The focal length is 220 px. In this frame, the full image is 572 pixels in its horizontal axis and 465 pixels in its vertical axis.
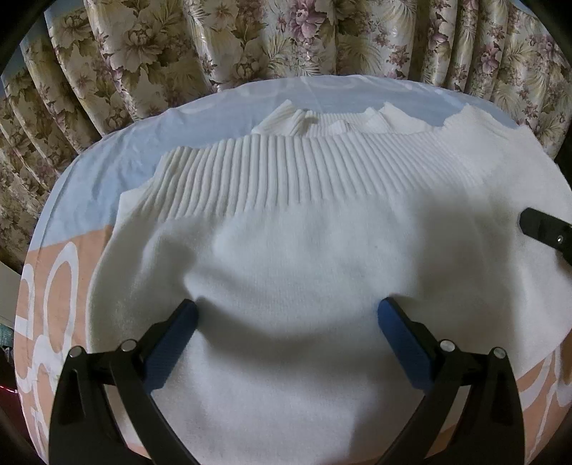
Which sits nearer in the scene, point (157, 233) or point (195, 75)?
point (157, 233)

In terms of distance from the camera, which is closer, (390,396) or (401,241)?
(390,396)

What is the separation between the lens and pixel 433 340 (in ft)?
0.216

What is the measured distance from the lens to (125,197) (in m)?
0.173

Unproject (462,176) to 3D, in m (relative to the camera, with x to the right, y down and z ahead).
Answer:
(0.157, -0.052, 0.144)

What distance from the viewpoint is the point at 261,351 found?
0.098m

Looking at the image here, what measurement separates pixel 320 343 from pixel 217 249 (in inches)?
3.15

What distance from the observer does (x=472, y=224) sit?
123mm

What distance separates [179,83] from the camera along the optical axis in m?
0.434

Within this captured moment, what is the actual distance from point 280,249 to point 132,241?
3.80 inches

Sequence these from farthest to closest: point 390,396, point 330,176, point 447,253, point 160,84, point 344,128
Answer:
point 160,84
point 344,128
point 330,176
point 447,253
point 390,396

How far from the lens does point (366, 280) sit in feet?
0.368

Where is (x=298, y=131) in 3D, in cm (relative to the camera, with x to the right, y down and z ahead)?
(1.2, -9.8, 19.4)

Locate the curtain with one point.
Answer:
(250, 39)

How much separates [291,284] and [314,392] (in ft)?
0.192

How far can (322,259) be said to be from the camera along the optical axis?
0.121m

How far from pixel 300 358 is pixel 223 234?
0.085 metres

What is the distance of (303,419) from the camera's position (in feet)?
0.262
